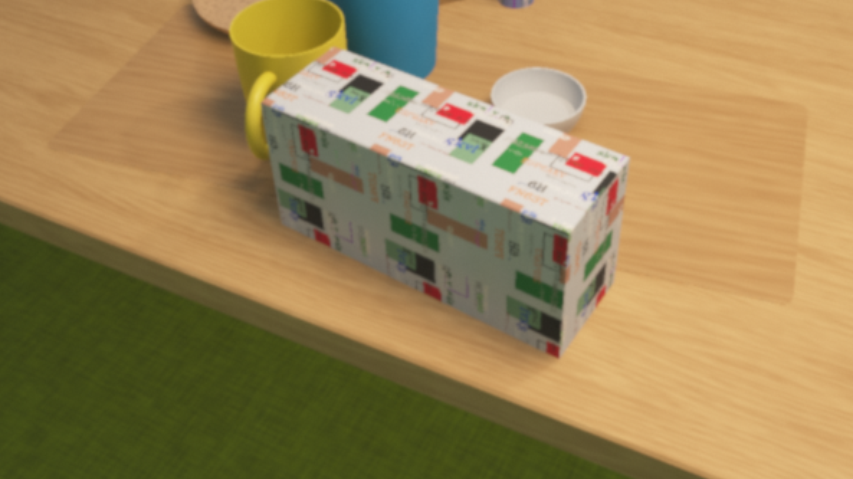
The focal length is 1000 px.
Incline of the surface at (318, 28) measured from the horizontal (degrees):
89°
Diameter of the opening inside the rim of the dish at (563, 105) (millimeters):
66 mm
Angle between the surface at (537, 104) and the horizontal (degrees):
0°
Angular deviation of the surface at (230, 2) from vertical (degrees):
90°
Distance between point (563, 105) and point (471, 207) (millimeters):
231 mm
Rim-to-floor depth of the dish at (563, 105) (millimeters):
18 mm
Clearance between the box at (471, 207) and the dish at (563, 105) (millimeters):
85 mm
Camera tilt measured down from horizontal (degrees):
45°
